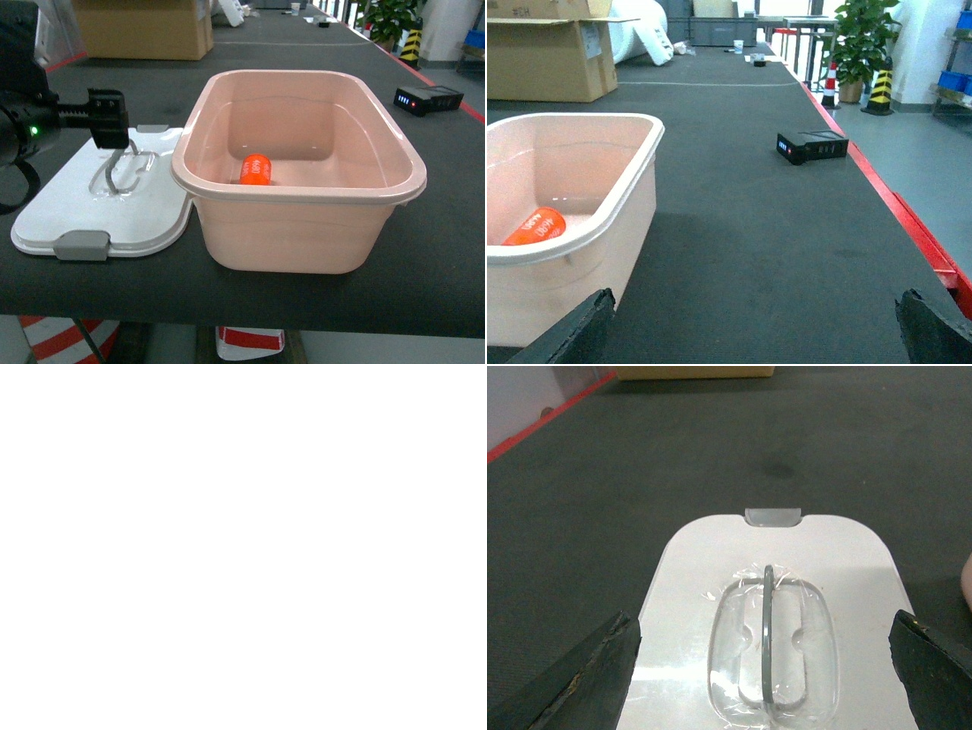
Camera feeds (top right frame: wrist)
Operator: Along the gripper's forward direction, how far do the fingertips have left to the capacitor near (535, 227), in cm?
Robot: 32.0 centimeters
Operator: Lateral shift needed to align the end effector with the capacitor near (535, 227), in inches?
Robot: 10.3 inches left
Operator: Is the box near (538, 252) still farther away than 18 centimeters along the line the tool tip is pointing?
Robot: No
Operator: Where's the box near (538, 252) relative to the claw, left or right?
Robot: Left
